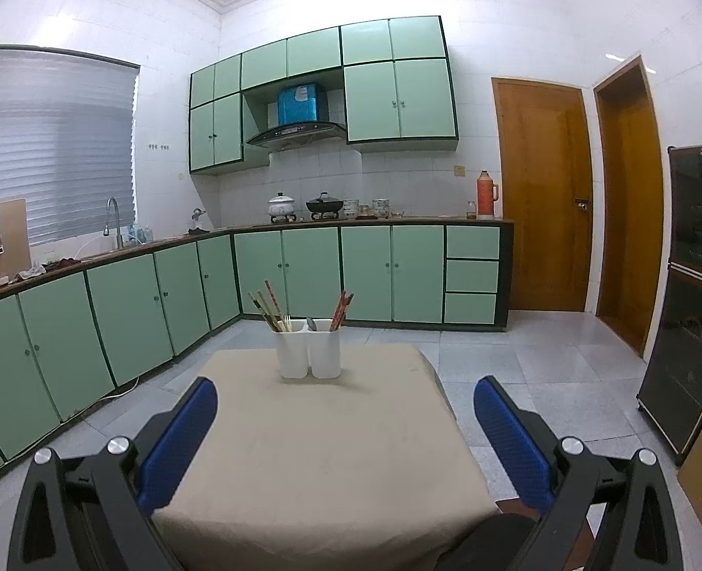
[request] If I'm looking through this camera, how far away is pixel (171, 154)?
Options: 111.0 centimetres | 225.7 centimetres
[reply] 225.7 centimetres
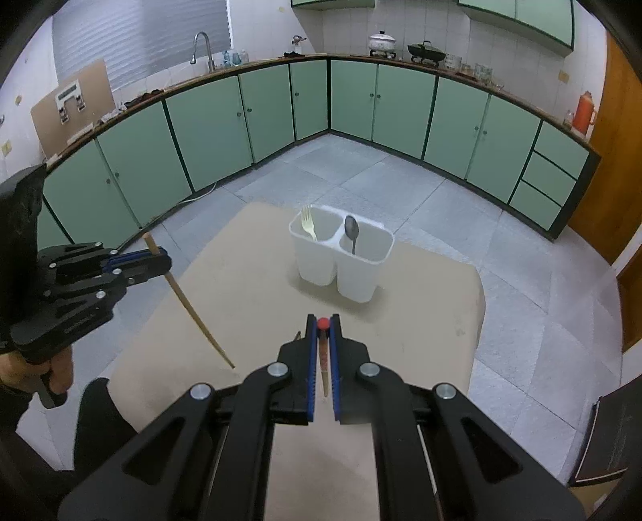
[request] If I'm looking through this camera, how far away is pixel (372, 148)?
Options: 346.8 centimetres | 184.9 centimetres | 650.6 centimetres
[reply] 184.9 centimetres
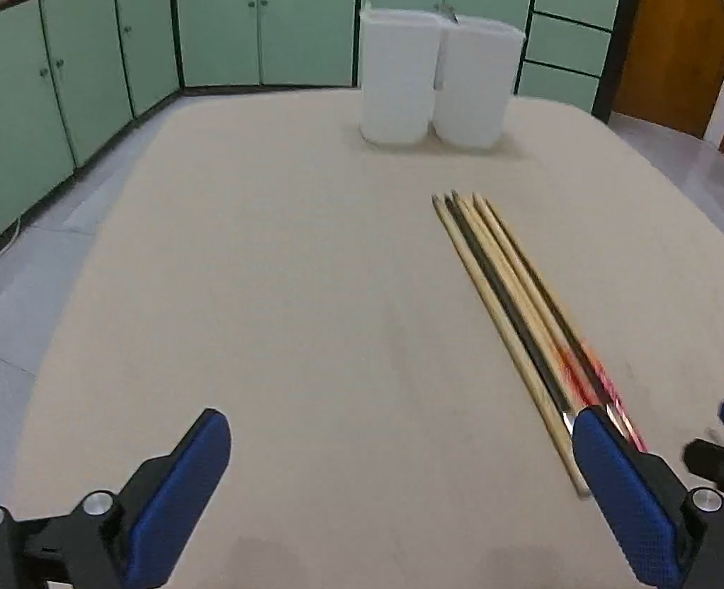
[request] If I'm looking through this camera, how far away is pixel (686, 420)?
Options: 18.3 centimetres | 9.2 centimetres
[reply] 18.3 centimetres
